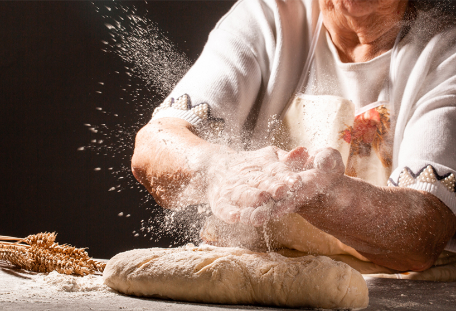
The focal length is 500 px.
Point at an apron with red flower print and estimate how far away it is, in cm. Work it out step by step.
Location: (341, 134)
Endpoints: (285, 112), (391, 152)
Apparent span = sqrt((391 - 285)^2 + (152 - 112)^2) = 113 px
Actual span: about 23.0 cm
Distance = focal length * actual span / apparent span = 500 * 23.0 / 113 = 101.8 cm
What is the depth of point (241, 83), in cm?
108.7
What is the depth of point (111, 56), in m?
1.432
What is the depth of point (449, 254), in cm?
102.7
